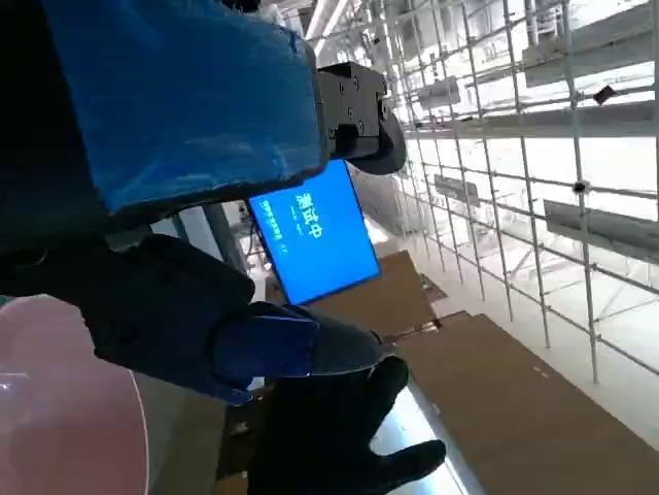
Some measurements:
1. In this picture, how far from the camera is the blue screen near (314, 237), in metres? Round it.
1.33m
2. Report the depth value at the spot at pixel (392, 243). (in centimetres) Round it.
577cm
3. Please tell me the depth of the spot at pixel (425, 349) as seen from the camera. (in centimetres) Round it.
347cm
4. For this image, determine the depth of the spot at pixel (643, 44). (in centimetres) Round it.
216cm
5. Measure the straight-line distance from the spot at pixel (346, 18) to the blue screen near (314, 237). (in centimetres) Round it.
476cm
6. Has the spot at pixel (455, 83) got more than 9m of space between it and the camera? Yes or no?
no
